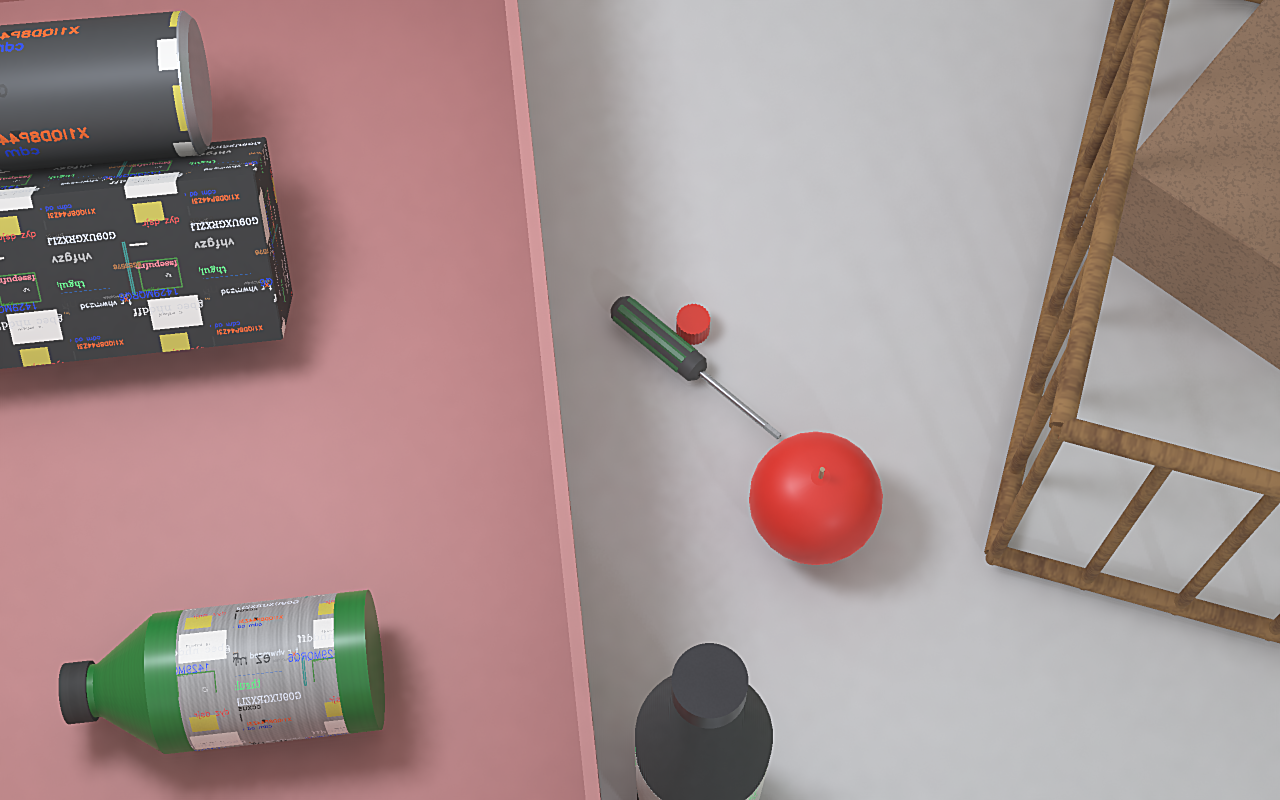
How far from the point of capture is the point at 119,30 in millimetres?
960

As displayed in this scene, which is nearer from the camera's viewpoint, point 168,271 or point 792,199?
point 168,271

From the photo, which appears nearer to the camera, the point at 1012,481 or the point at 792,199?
the point at 1012,481

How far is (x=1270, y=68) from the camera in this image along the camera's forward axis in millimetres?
1016

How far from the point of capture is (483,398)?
40.74 inches

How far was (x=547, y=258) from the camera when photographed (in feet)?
3.52

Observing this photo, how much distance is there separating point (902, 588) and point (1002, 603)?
2.05 inches

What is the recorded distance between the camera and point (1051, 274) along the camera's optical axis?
3.459 ft

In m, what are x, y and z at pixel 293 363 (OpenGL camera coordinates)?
(-0.190, 0.020, -1.044)

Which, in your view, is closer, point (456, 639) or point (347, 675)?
point (347, 675)

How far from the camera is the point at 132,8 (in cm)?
113.4

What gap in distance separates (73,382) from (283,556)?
0.517 feet

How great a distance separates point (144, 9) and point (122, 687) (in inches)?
17.07

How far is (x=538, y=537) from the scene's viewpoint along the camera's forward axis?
1004mm

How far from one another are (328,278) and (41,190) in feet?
0.55

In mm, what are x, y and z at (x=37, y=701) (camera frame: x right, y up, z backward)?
(-307, -154, -971)

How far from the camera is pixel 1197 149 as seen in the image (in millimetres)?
997

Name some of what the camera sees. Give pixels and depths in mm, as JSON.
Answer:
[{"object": "screwdriver", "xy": [673, 350], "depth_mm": 1030}]
